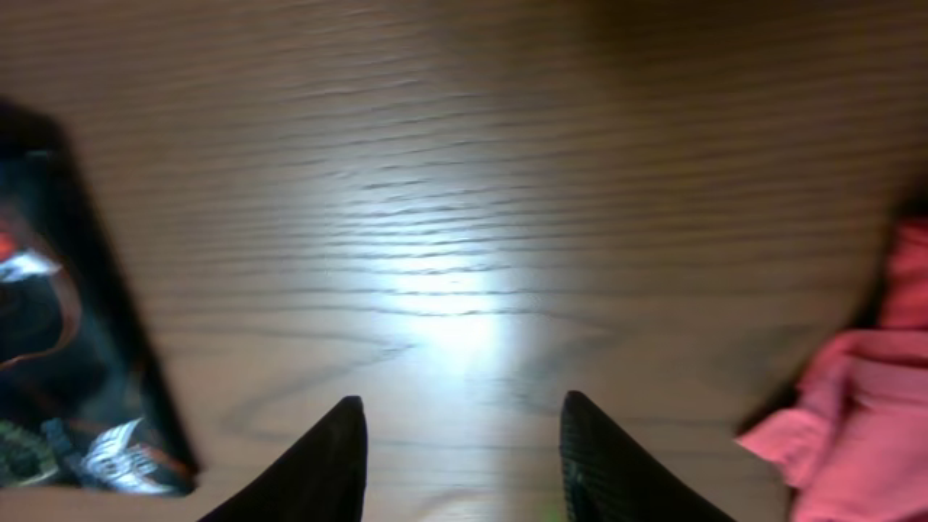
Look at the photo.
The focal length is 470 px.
<question>Which way should the end effector shift to line up with the red cloth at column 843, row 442, left or right?</question>
<answer>Right</answer>
<question>What is the depth value of the red cloth?</question>
<answer>Approx. 188mm</answer>
<question>Teleop check: in the wrist view, should I jog up or down to line up with the red cloth, and how far?</question>
<answer>Down 74mm</answer>
